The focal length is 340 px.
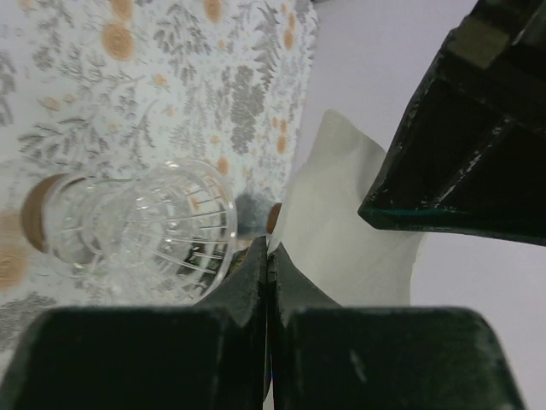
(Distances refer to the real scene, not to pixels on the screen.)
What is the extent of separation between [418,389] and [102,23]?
433 millimetres

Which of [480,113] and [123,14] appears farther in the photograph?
[123,14]

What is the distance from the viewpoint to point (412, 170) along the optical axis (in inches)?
4.67

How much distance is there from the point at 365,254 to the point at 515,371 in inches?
22.54

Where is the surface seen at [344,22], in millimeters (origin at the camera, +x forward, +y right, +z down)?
(769, 168, -425)

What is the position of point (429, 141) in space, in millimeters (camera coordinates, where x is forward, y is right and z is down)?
(107, 51, -21)

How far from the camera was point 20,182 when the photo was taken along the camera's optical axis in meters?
0.308

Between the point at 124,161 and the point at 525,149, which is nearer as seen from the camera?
the point at 525,149

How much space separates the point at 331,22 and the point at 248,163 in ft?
1.417

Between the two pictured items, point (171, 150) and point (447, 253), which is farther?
point (447, 253)

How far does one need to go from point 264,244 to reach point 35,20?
0.327m

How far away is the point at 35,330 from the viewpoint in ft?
0.107

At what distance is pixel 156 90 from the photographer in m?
0.426

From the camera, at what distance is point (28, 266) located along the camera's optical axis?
0.324m

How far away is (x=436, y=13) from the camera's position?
0.672m

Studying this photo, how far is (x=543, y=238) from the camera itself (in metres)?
0.094

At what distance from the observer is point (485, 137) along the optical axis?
0.093 meters

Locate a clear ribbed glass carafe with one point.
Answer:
(145, 231)
